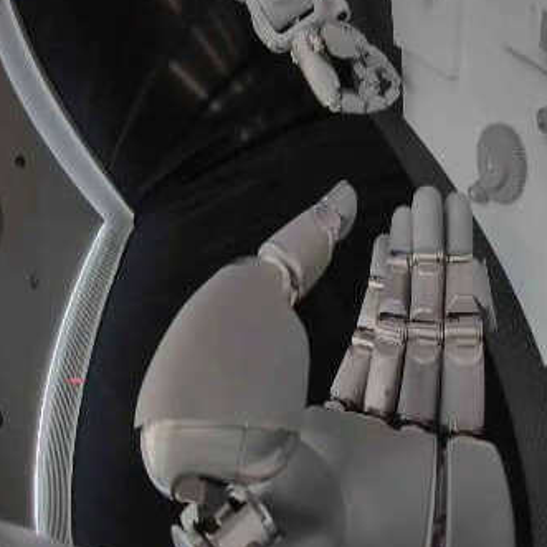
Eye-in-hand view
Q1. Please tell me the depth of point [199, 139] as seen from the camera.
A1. Somewhere near 50.5 in.

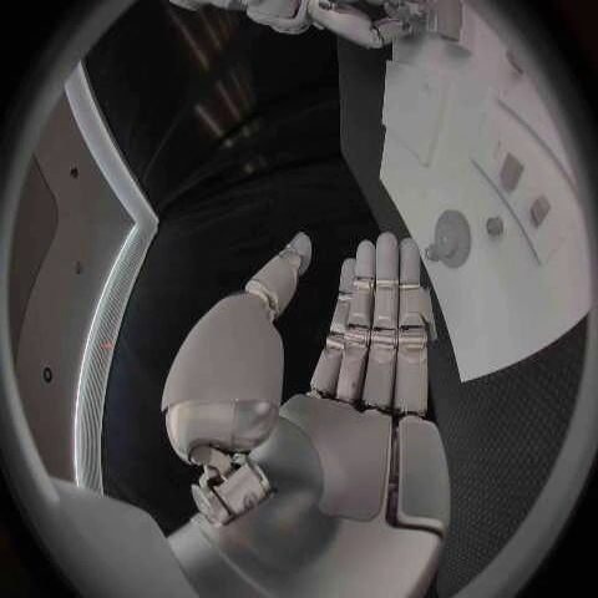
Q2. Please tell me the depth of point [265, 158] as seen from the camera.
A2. Somewhere near 43.6 in.

